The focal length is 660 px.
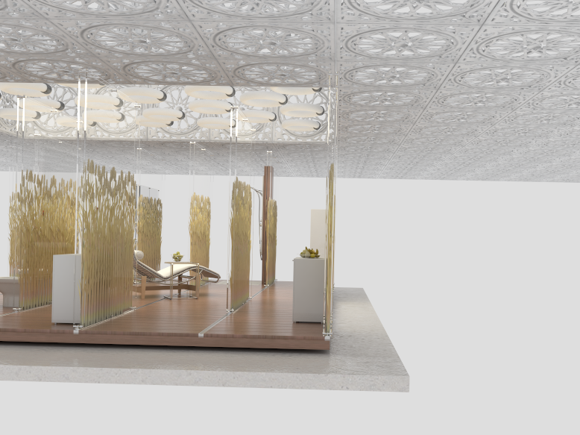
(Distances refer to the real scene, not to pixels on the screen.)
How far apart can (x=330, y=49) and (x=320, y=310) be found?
2866mm

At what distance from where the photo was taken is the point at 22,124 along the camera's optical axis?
26.6 ft

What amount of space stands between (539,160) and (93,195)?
35.1ft

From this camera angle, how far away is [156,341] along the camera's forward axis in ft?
21.4

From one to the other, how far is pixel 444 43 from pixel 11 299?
6.17 metres

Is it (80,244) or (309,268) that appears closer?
(80,244)

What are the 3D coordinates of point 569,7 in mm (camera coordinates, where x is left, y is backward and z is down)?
(-2151, -5058, -1619)

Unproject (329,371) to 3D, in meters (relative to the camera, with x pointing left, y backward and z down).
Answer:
(-0.34, -5.61, 1.31)

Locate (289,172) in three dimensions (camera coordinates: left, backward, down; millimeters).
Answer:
(6, -18910, -1270)

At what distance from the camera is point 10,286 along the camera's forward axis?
856 centimetres

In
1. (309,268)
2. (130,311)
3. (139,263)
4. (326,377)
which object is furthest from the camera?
(139,263)

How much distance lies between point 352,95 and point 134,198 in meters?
3.05

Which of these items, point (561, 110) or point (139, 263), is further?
point (139, 263)

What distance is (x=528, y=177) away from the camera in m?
18.6

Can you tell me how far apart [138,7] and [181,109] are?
7747 millimetres

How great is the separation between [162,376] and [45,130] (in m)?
4.46

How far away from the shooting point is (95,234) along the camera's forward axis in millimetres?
7025

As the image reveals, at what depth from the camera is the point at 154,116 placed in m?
11.9

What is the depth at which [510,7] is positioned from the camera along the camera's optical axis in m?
5.11

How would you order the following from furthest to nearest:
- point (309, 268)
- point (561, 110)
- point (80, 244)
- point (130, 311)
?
point (561, 110), point (130, 311), point (309, 268), point (80, 244)

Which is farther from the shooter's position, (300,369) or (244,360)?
(244,360)

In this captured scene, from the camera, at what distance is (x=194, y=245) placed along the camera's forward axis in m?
11.9

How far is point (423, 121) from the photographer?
10188 mm
